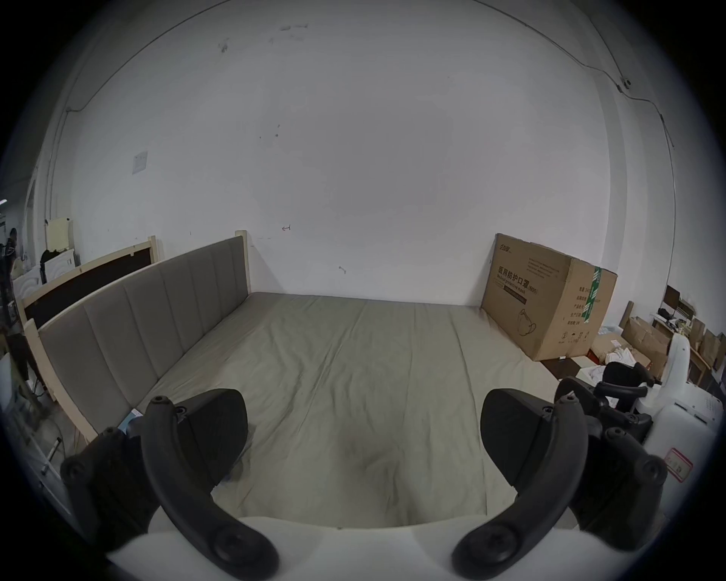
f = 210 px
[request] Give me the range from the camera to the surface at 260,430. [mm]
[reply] About 428 millimetres
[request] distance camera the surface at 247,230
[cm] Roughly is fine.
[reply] About 112 centimetres
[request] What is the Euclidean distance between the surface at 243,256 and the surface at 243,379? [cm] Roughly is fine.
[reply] About 78 centimetres
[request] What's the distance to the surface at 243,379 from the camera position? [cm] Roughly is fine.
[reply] About 58 centimetres
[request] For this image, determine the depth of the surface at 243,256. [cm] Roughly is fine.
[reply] About 111 centimetres
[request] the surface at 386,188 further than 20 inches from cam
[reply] Yes
